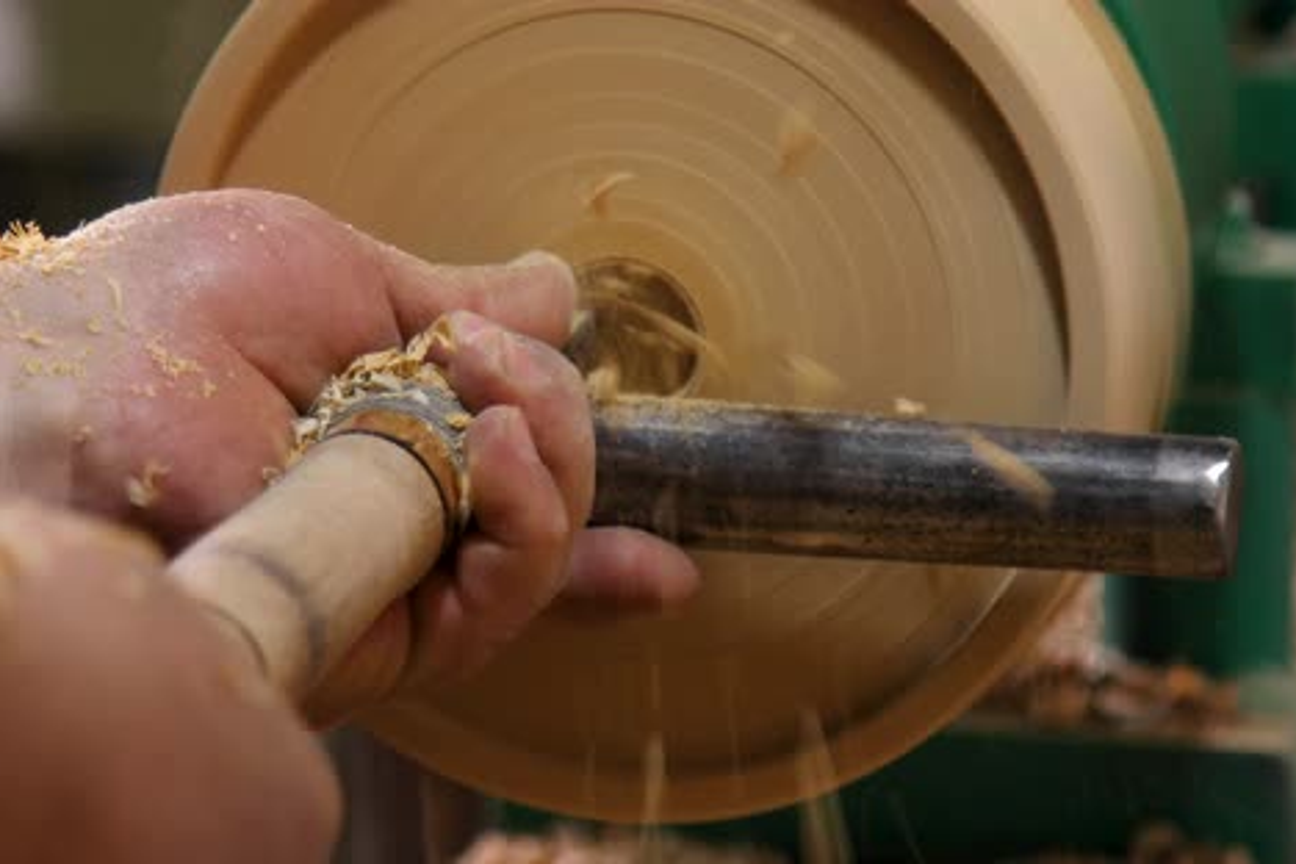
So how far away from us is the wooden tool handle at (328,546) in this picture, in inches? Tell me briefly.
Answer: The estimated depth of the wooden tool handle at (328,546) from the camera is 39.3 in.
